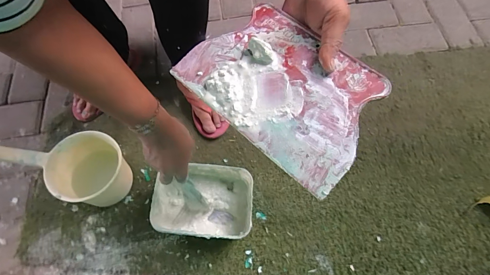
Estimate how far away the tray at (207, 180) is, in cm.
59.6
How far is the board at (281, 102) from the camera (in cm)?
31.2
